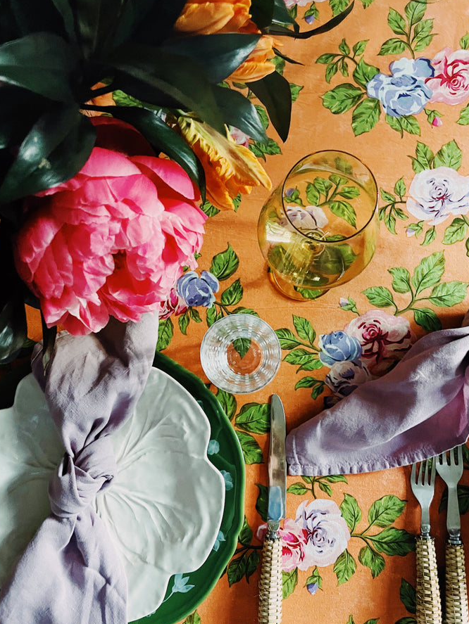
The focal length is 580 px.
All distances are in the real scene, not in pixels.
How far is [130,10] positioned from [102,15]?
0.04ft

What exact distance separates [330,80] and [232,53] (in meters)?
0.49

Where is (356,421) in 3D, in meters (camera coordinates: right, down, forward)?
(0.13, 0.12, 0.63)

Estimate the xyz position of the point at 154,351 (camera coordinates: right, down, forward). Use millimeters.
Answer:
(-77, 38, 558)

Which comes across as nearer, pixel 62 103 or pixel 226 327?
pixel 62 103

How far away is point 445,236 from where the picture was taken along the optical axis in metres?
0.68

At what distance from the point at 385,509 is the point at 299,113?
0.46 meters

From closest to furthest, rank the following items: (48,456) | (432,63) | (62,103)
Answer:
1. (62,103)
2. (48,456)
3. (432,63)

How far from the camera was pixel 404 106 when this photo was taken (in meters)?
0.69

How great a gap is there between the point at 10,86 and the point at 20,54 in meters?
0.04

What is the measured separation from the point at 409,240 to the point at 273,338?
0.20m

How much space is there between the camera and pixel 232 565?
0.63 metres

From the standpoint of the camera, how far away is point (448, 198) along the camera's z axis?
69cm

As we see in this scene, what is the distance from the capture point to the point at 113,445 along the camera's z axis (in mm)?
602

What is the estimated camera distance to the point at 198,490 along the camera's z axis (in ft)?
1.95

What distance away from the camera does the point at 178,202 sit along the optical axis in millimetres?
286

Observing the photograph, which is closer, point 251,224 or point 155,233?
point 155,233

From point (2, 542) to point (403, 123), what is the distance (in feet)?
2.07

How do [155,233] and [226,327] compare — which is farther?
[226,327]

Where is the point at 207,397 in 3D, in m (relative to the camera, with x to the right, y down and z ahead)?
(-0.03, 0.09, 0.62)

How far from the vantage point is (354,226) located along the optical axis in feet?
2.00

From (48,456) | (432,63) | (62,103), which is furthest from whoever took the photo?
(432,63)

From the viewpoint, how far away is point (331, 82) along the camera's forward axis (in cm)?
69
